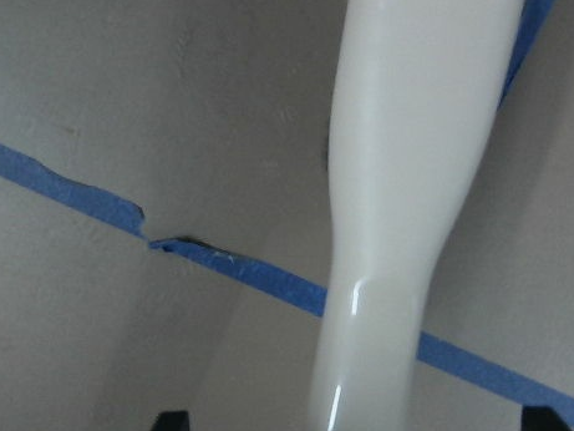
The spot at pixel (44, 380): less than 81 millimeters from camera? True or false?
False

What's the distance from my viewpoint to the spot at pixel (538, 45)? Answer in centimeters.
Depth: 17.5 centimeters.

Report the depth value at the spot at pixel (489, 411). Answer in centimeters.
It's about 19.9 centimeters away.

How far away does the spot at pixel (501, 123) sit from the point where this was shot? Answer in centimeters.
Maybe 18.0 centimeters.

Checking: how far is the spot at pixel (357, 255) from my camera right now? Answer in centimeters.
Looks like 13.3 centimeters.

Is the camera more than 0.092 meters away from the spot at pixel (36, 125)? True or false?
True

